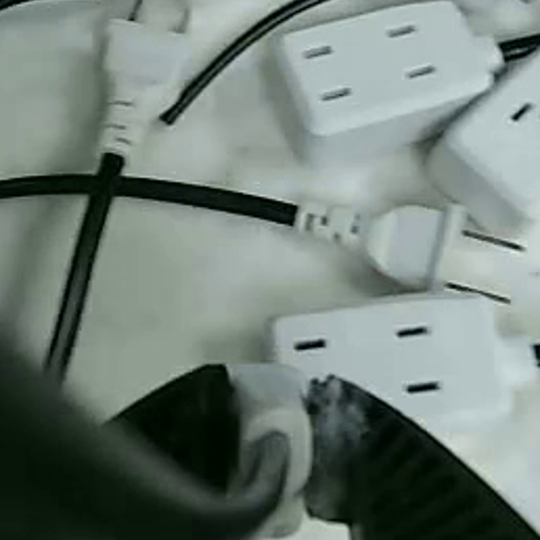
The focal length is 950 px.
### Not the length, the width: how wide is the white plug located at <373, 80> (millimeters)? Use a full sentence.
The white plug located at <373, 80> is roughly 33 mm across.

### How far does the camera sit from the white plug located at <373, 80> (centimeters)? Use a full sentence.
From the viewpoint of this photo, the white plug located at <373, 80> is 23.1 cm away.

